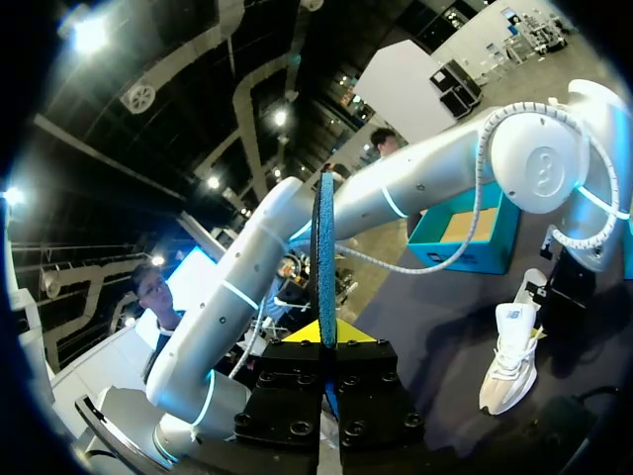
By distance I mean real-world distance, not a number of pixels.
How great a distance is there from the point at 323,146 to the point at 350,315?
6.64m

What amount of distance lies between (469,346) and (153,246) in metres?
7.44

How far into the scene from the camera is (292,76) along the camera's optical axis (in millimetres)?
4885

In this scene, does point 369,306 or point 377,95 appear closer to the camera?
point 369,306

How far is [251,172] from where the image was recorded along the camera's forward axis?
7.04 metres

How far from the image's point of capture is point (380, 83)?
4.52 m

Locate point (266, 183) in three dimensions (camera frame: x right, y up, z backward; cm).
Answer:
(-242.2, 226.7, -742.3)

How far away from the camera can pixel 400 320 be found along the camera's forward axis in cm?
70.3

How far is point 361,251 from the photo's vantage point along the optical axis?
3755 mm

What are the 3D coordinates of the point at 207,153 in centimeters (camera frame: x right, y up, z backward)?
(-364.5, 264.7, -497.3)

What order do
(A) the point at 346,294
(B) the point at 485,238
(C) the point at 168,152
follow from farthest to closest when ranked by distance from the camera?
(C) the point at 168,152, (A) the point at 346,294, (B) the point at 485,238

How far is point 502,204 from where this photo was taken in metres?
0.44

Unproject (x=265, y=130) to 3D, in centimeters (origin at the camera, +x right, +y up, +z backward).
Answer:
(-227.7, 397.3, -629.4)

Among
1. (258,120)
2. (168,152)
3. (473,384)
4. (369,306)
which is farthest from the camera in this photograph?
(258,120)

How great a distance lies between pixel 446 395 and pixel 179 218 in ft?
24.39

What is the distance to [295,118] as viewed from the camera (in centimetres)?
688.1

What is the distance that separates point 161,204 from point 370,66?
23.439 feet

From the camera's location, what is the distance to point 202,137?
4.37 m

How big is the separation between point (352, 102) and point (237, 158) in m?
4.37

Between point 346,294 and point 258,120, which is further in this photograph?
point 258,120

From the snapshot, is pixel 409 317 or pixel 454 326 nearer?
pixel 454 326

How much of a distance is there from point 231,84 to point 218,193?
12.727 feet

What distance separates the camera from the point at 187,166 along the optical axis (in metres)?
4.63
